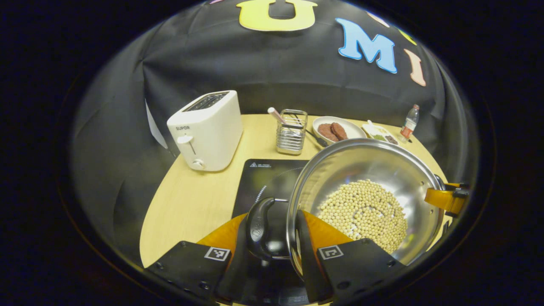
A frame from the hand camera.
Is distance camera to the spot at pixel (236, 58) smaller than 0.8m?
Yes.

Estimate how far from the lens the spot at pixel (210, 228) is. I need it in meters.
0.206

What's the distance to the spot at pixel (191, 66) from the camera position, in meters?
0.359

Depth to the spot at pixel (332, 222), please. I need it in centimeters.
17.2

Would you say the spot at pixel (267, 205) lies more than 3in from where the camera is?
Yes.

